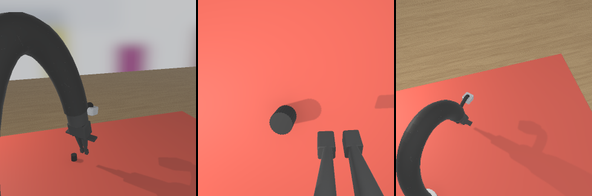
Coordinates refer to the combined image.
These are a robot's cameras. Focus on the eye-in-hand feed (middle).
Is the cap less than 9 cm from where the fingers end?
yes
